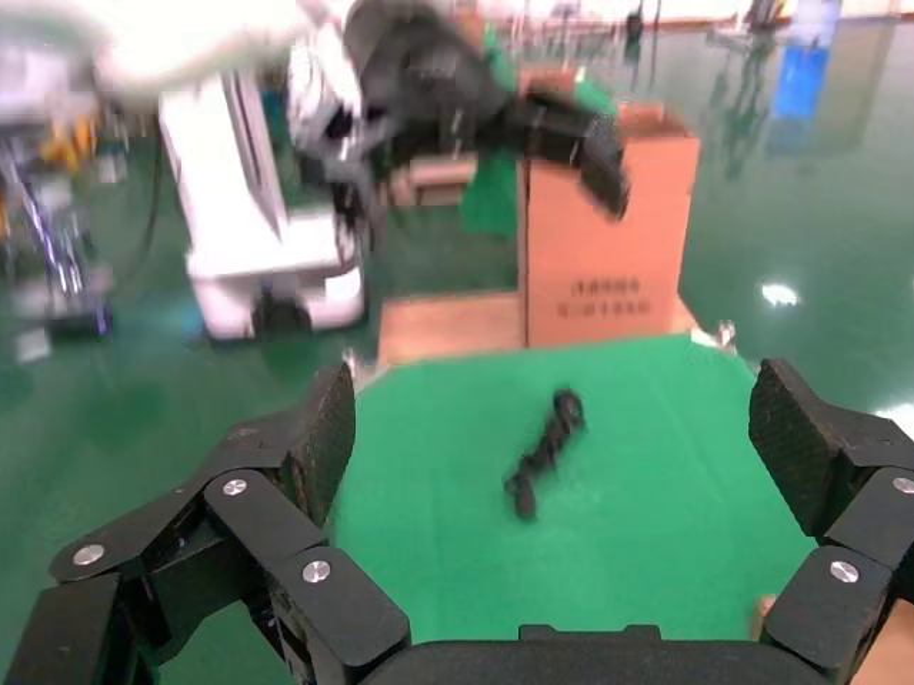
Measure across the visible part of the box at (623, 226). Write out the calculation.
Physical size ~ 40.5 cm
Edges: (524, 223), (685, 229)
Size in the image = sqrt((685 - 524)**2 + (229 - 223)**2) = 161 px
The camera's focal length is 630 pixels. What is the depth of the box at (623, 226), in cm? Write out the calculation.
Distance = focal length * physical size / size in the image = 630 * 40.5 / 161 = 158.5 cm
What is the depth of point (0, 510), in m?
1.72
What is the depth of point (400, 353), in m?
2.19
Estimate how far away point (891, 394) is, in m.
1.72
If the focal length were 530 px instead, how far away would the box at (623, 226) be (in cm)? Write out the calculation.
Distance = focal length * physical size / size in the image = 530 * 40.5 / 161 = 133.3 cm
